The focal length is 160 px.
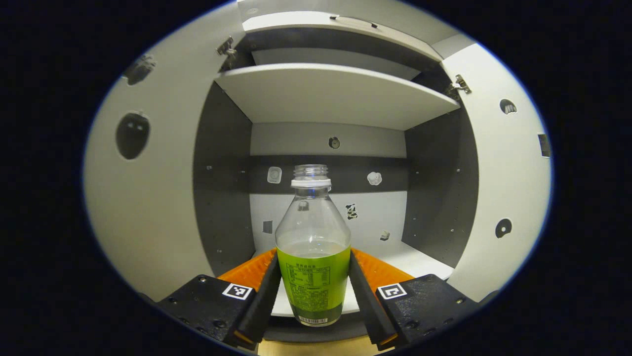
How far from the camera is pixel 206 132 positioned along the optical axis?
0.576 ft

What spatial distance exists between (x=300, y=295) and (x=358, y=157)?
15.56 inches

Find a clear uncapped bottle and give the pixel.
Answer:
(313, 232)

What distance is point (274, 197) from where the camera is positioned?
394mm

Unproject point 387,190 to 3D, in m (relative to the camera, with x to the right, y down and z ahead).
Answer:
(0.221, 0.035, 0.442)

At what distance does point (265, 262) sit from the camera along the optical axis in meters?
0.109

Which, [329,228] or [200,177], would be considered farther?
[200,177]

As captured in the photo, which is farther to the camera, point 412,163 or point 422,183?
point 412,163

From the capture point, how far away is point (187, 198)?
0.130 m

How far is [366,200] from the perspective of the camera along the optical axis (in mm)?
431

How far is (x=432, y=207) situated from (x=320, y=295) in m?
0.385

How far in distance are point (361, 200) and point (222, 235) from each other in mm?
356

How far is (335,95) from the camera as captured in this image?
10.64 inches

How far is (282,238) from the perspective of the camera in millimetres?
114

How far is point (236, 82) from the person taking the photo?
0.196 metres

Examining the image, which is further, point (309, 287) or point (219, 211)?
point (219, 211)

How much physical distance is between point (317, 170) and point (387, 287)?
0.349 feet

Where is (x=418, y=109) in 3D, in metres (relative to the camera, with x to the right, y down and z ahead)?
(0.251, -0.195, 0.284)
